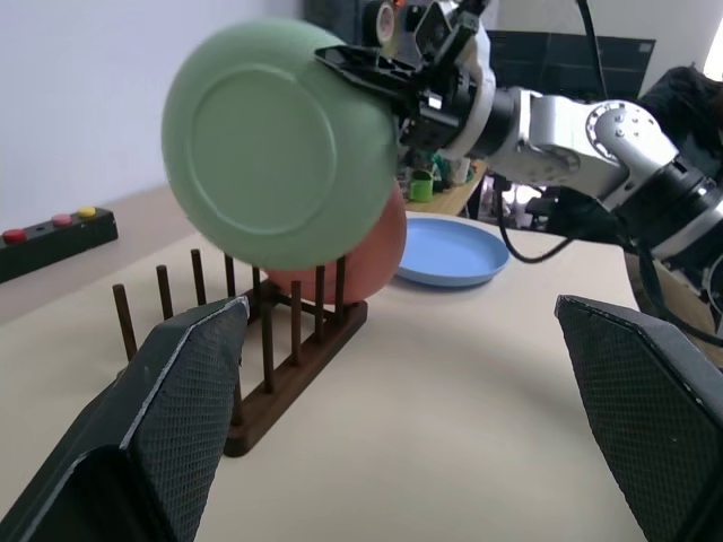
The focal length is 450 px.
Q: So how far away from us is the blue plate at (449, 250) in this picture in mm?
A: 642
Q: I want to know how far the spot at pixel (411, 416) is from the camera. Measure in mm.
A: 346
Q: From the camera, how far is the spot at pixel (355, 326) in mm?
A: 444
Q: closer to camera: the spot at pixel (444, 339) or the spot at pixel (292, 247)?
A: spot at pixel (292, 247)
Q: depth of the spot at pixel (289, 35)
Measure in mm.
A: 288
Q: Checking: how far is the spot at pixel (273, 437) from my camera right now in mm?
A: 319
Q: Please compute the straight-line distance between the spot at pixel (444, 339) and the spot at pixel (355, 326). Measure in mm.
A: 90
